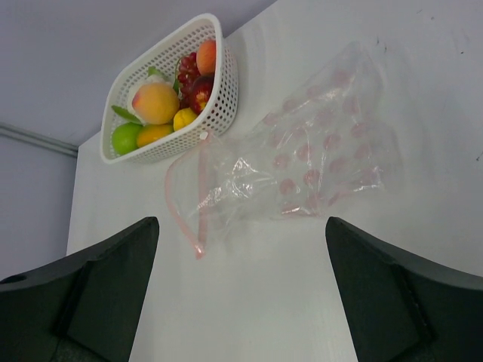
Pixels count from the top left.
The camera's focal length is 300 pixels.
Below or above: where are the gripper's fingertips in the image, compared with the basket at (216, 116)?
Below
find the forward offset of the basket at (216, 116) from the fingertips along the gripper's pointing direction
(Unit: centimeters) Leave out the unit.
32.6
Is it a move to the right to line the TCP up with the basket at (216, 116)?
No
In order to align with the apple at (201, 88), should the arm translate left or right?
left
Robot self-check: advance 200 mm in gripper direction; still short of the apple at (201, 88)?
Yes
